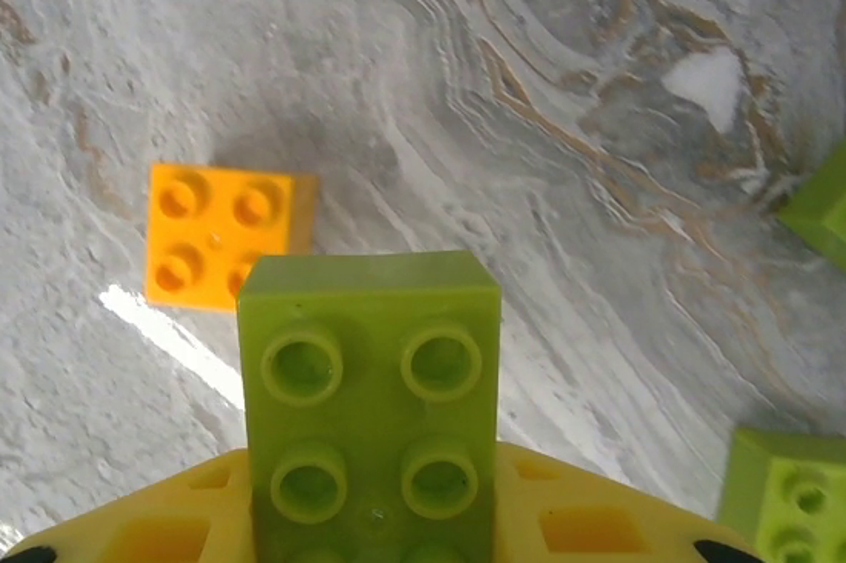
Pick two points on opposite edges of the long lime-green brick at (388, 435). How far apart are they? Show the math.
Real size ≈ 3.1 cm
Endpoints: (248, 435), (494, 435)
Apparent size = 494 - 248 = 246 px
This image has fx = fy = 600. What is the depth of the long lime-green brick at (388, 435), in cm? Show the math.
Distance from the camera = focal length * real size / apparent size = 600 * 3.1 / 246 = 7.6 cm
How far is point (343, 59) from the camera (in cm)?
16.1
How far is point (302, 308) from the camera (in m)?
0.073
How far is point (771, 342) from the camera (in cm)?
16.4
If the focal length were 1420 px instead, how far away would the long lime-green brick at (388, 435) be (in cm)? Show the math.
Distance from the camera = focal length * real size / apparent size = 1420 * 3.1 / 246 = 17.9 cm
